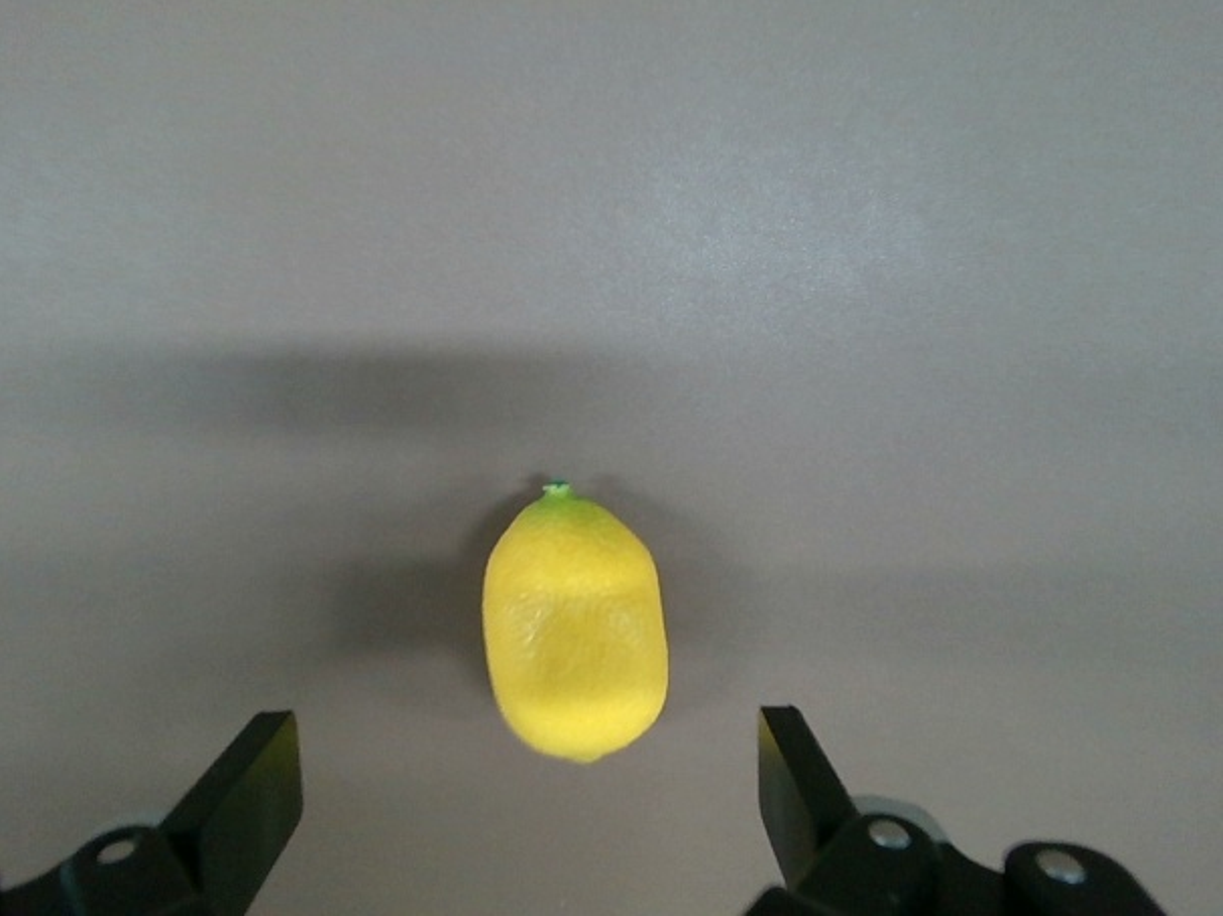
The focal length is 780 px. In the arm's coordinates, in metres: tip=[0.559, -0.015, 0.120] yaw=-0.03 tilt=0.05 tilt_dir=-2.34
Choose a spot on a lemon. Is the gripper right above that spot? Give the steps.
Lemon: pixel (574, 628)
Going straight down, the gripper lands at: (552, 593)
Error right in the picture: about 0.006 m
Error up in the picture: about -0.010 m
Picture right, in the arm's axes = (cos(yaw), sin(yaw)) = (cos(-0.03), sin(-0.03)) = (1.000, -0.030)
Picture up, in the arm's axes = (-sin(yaw), cos(yaw)) = (0.030, 1.000)
Move = error right * picture right + error up * picture up = 0.006 * (1.000, -0.030) + (-0.010) * (0.030, 1.000) = (0.006, -0.010) m
New position = tip + move = (0.559, -0.015) + (0.006, -0.010) = (0.565, -0.025) m
Length of the move = sqrt(0.006^2 + (-0.010)^2) = 0.012 m
Lined up (within 0.02 m)? 0.012 < 0.02, so yes
